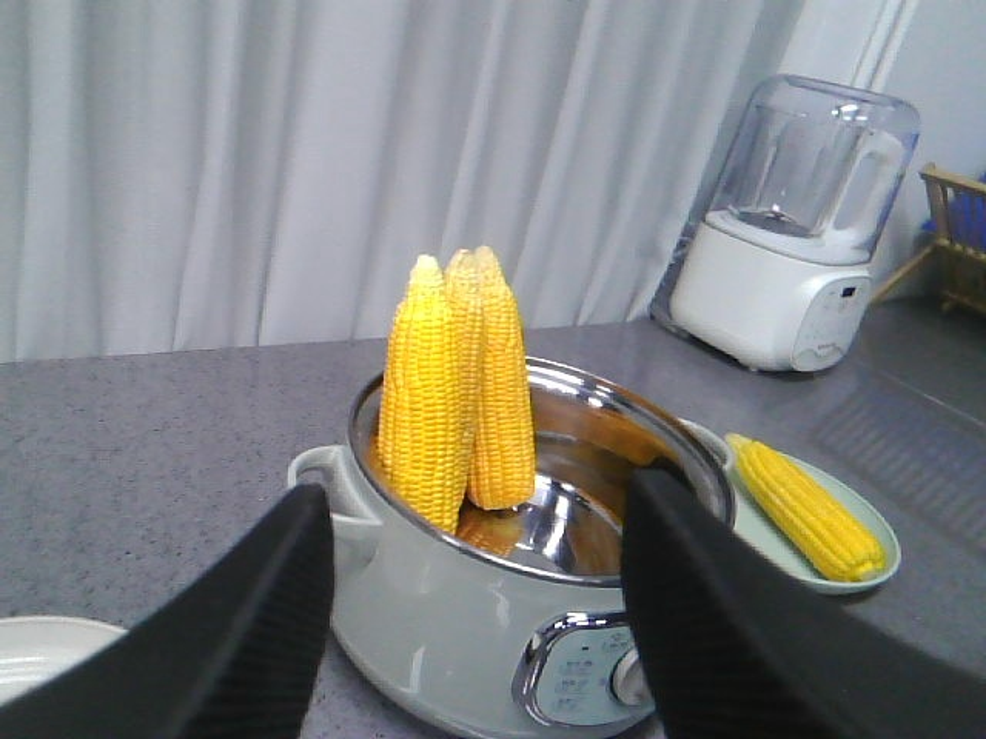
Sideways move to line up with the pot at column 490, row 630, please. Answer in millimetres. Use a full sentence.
Measured sideways from the fingers, the position of the pot at column 490, row 630 is 12 mm right.

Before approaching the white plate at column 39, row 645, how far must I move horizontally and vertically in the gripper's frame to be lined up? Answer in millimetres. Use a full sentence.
The alignment correction needed for the white plate at column 39, row 645 in the tool frame is 226 mm left and 225 mm down.

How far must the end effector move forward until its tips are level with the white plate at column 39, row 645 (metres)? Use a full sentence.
Only counting the approach direction, the white plate at column 39, row 645 is forward of the fingertip plane by 0.22 m.

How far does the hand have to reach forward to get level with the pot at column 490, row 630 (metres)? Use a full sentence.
Looking down the gripper's axis, the fingertips are behind the pot at column 490, row 630 by 0.20 m.

